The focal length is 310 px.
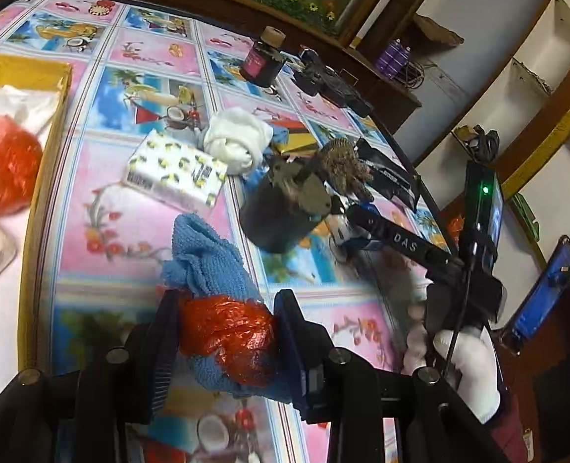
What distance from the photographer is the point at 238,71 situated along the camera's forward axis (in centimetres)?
43.5

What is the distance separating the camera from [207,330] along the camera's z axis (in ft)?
0.325

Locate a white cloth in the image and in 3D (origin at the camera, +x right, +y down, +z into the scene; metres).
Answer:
[236,137], at (-0.038, -0.077, 0.240)

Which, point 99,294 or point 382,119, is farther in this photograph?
point 382,119

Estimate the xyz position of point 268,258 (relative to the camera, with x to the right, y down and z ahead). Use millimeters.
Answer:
(-13, 22, 244)

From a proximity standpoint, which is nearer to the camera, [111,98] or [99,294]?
[99,294]

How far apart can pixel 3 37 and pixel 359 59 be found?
1.515 m

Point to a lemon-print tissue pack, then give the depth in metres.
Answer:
(176, 175), 0.207 metres

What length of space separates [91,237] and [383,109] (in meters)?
1.684

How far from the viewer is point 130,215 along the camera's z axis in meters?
0.195

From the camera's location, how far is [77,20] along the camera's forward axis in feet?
0.999

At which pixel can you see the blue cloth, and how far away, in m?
(207, 261), 0.110 m

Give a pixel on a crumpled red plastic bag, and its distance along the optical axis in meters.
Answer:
[228,334], 0.099 meters

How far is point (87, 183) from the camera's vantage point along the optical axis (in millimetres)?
187

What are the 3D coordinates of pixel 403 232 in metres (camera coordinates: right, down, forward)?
(0.094, 0.002, 0.228)

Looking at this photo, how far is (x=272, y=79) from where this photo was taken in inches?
17.12

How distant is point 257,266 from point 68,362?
0.151 meters

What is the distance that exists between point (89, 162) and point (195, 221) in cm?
14.9

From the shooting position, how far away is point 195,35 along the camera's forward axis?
0.450 meters

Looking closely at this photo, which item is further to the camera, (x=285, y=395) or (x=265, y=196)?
(x=265, y=196)

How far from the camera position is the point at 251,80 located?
0.426 meters
